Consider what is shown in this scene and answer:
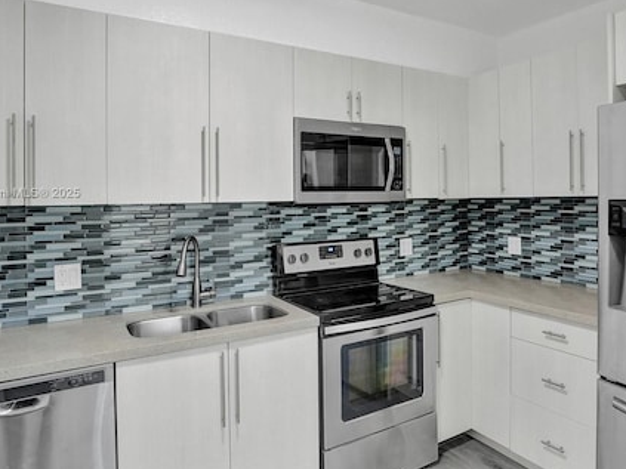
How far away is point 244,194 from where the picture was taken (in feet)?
7.70

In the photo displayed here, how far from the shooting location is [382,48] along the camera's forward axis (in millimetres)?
2986

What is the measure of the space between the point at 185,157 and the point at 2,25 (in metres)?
0.80

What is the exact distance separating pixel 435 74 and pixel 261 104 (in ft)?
3.86

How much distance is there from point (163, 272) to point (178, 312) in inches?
8.5

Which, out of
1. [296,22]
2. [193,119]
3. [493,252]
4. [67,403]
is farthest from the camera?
[493,252]

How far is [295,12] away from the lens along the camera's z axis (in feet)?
8.80

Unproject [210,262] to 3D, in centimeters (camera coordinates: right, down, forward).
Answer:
(-51, 13, 260)

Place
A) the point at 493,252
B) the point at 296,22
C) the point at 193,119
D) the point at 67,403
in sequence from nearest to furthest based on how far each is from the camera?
the point at 67,403
the point at 193,119
the point at 296,22
the point at 493,252

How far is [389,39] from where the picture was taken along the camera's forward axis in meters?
3.01

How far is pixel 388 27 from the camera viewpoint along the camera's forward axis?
2.99 m

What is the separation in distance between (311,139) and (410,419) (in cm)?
150

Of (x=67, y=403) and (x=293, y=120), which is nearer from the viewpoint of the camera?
(x=67, y=403)

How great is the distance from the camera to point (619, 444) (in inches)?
74.6

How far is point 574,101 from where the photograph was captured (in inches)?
95.2

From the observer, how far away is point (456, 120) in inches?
118

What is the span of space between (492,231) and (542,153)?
2.79 feet

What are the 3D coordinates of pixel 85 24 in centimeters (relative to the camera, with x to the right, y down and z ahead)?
(-90, -84, 201)

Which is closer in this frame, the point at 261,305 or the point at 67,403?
the point at 67,403

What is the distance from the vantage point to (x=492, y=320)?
264 cm

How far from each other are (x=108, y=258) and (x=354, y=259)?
131cm

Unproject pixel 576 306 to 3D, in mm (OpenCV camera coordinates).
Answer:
(1265, 346, 2290)

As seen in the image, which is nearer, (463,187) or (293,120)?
(293,120)
